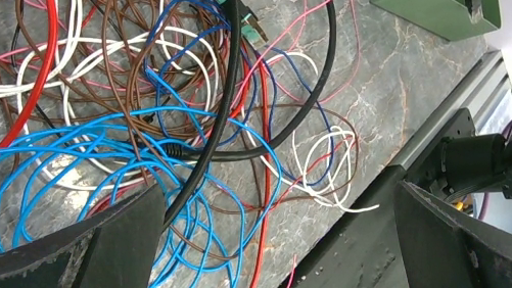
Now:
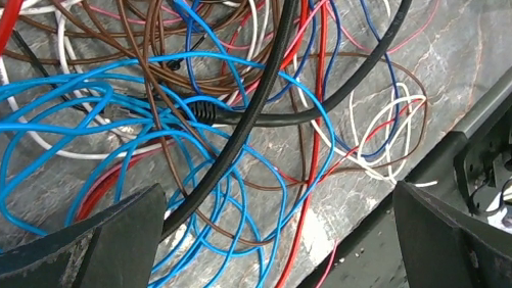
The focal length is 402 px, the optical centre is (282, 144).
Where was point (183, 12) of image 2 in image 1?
[153, 79]
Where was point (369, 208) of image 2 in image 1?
[322, 232]
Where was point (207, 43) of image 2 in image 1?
[173, 102]
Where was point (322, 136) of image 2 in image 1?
[271, 169]
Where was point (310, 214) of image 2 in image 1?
[269, 236]
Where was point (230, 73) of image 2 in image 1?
[192, 122]
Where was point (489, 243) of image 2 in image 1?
on the gripper
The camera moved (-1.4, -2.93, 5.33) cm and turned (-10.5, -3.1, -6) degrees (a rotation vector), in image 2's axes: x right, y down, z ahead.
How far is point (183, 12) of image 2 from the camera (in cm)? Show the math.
Match in image 1: (153, 79)
Lens distortion: small
Corrected for the turn = (153, 79) rotated by (10.5, 3.1, 6) degrees = (182, -11)
Disparity in y = -11 - 12 = -23 px
Pixels from centre = -11 - 144 = -155 px
Depth = (focal length * move down - pixels from centre * move ahead) / disparity = (402 * (-2.93) - (-155) * 5.33) / (-23) = (-1177.86 - (-826.15)) / (-23) = -351.71 / (-23) = 15.3 cm
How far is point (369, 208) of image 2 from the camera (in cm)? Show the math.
Match in image 1: (322, 232)
Lens distortion: small
Corrected for the turn = (322, 232) rotated by (10.5, 3.1, 6) degrees = (337, 162)
Disparity in y = 162 - 208 = -46 px
Pixels from centre = 162 - 144 = 18 px
Depth = (focal length * move down - pixels from centre * move ahead) / disparity = (402 * (-2.93) - 18 * 5.33) / (-46) = (-1177.86 - 95.94) / (-46) = -1273.8 / (-46) = 27.7 cm
